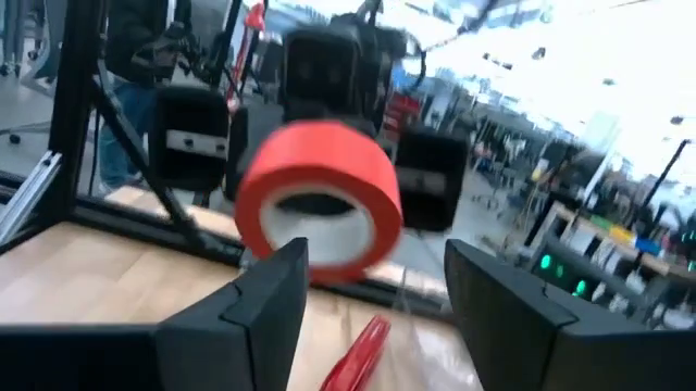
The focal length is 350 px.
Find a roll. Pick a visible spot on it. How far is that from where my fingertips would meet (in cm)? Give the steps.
Where the fingertips would meet: at (380, 254), depth ≈ 10.9 cm
Roll: at (315, 159), depth ≈ 12.3 cm
Ahead = object depth - fingertip depth = 12.3 - 10.9 = 1.4 cm
Right of the fingertips ≈ -2.1 cm
Down from the fingertips ≈ -3.1 cm
Total distance = √(ahead² + right² + down²) = √(1.4² + (-2.1)² + (-3.1)²) = 4.0 cm
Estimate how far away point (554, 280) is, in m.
3.102
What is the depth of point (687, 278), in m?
2.346
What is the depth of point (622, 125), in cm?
385.1
